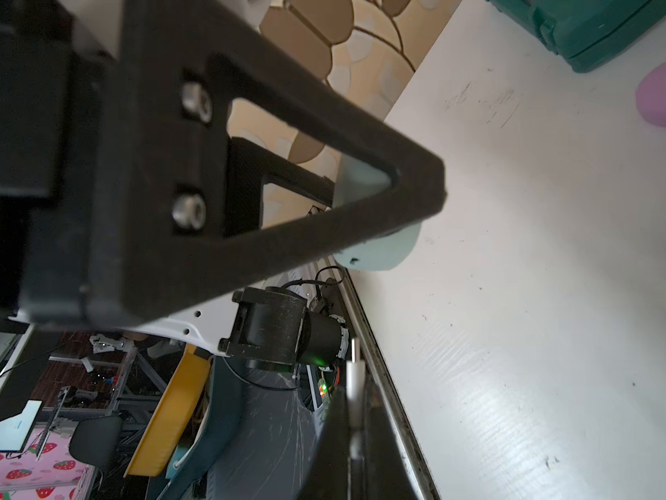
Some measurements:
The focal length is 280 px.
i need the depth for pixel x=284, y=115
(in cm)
About 7.0cm.
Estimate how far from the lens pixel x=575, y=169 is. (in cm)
About 21.4cm.
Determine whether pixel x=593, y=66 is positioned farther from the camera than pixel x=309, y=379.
No.
